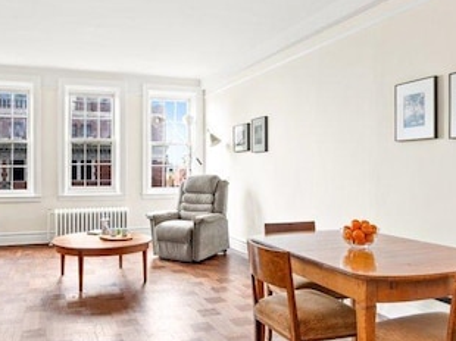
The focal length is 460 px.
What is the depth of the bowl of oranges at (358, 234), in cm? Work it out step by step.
Endpoints: (341, 231), (378, 231)
Real span ~ 19.9 cm
Span in pixels = 378 - 341 = 37 px
Depth = focal length * real span / span in pixels = 460 * 19.9 / 37 = 247.4 cm
